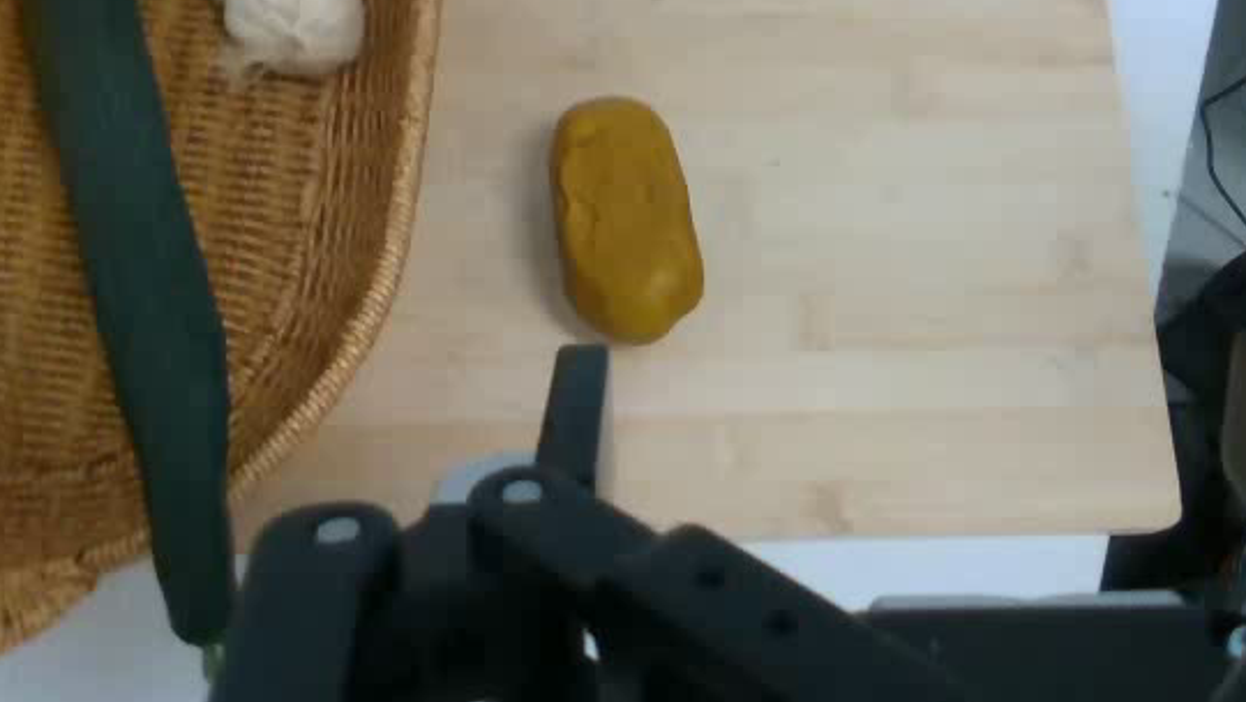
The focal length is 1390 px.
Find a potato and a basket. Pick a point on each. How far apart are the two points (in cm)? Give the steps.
Potato: at (624, 222), depth ~ 49.3 cm
Basket: at (402, 12), depth ~ 53.2 cm
Gap in the image plane ~ 11.7 cm
Depth gap = 53.2 - 49.3 = 3.9 cm
Total distance = sqrt(gap in the image plane**2 + depth gap**2) = sqrt(11.7**2 + 3.9**2) = 12.3 cm
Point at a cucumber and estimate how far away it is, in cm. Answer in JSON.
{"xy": [121, 222], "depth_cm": 45.9}
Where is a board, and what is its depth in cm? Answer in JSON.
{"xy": [919, 130], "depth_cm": 56.9}
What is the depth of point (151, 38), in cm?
54.6
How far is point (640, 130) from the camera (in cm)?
50.8
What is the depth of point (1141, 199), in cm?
57.1
